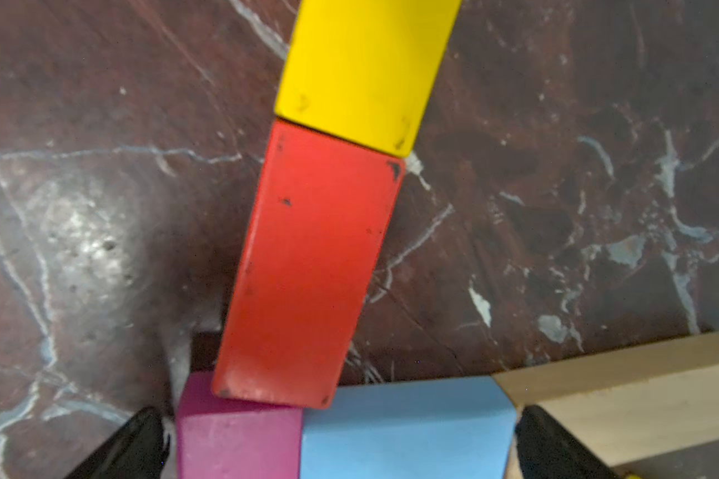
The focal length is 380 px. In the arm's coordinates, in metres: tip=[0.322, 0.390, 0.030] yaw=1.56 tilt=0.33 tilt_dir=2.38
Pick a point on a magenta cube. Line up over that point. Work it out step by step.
Magenta cube: pixel (235, 454)
Where the gripper would land: (341, 423)
Offset right in the picture ≈ -0.026 m
Offset up in the picture ≈ -0.004 m
Picture right, in the arm's axes = (cos(yaw), sin(yaw)) = (cos(1.56), sin(1.56)) = (0.011, 1.000)
Picture up, in the arm's axes = (-sin(yaw), cos(yaw)) = (-1.000, 0.011)
Move = offset right · picture right + offset up · picture up = -0.026 · (0.011, 1.000) + (-0.004) · (-1.000, 0.011) = (0.004, -0.026) m
Target = tip + move = (0.322, 0.390) + (0.004, -0.026) = (0.326, 0.364) m
Length of the move = √(0.004² + (-0.026)²) = 0.026 m
Already lined up (within 0.02 m)? 0.026 ≥ 0.02, so no
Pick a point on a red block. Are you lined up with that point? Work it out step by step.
Red block: pixel (310, 265)
Where the gripper would land: (341, 423)
Offset right in the picture ≈ -0.007 m
Offset up in the picture ≈ 0.041 m
Picture right, in the arm's axes = (cos(yaw), sin(yaw)) = (cos(1.56), sin(1.56)) = (0.011, 1.000)
Picture up, in the arm's axes = (-sin(yaw), cos(yaw)) = (-1.000, 0.011)
Move = offset right · picture right + offset up · picture up = -0.007 · (0.011, 1.000) + 0.041 · (-1.000, 0.011) = (-0.041, -0.007) m
Target = tip + move = (0.322, 0.390) + (-0.041, -0.007) = (0.281, 0.383) m
Length of the move = √((-0.041)² + (-0.007)²) = 0.042 m
Lined up (within 0.02 m)? 0.042 ≥ 0.02, so no
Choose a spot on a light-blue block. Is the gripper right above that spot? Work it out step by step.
Light-blue block: pixel (403, 449)
Where the gripper would land: (341, 423)
Offset right in the picture ≈ 0.017 m
Offset up in the picture ≈ -0.010 m
Picture right, in the arm's axes = (cos(yaw), sin(yaw)) = (cos(1.56), sin(1.56)) = (0.011, 1.000)
Picture up, in the arm's axes = (-sin(yaw), cos(yaw)) = (-1.000, 0.011)
Move = offset right · picture right + offset up · picture up = 0.017 · (0.011, 1.000) + (-0.010) · (-1.000, 0.011) = (0.010, 0.017) m
Target = tip + move = (0.322, 0.390) + (0.010, 0.017) = (0.332, 0.407) m
Length of the move = √(0.010² + 0.017²) = 0.01972 m
Lined up (within 0.02 m)? 0.01972 < 0.02, so yes
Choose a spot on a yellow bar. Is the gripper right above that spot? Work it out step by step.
Yellow bar: pixel (380, 10)
Where the gripper would land: (341, 423)
Offset right in the picture ≈ 0.006 m
Offset up in the picture ≈ 0.089 m
Picture right, in the arm's axes = (cos(yaw), sin(yaw)) = (cos(1.56), sin(1.56)) = (0.011, 1.000)
Picture up, in the arm's axes = (-sin(yaw), cos(yaw)) = (-1.000, 0.011)
Move = offset right · picture right + offset up · picture up = 0.006 · (0.011, 1.000) + 0.089 · (-1.000, 0.011) = (-0.089, 0.007) m
Target = tip + move = (0.322, 0.390) + (-0.089, 0.007) = (0.233, 0.397) m
Length of the move = √((-0.089)² + 0.007²) = 0.089 m
Lined up (within 0.02 m)? 0.089 ≥ 0.02, so no
